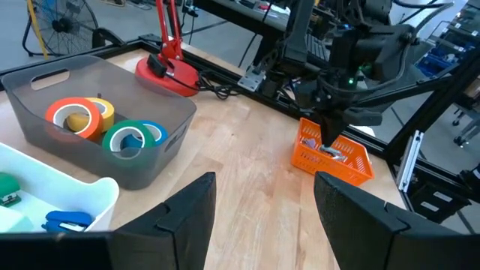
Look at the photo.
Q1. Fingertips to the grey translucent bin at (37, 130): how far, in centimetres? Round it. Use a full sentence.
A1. The fingertips are 31 centimeters from the grey translucent bin at (37, 130).

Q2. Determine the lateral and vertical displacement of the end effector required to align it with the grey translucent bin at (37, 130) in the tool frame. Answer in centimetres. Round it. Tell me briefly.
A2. Shift 25 centimeters left and 3 centimeters down.

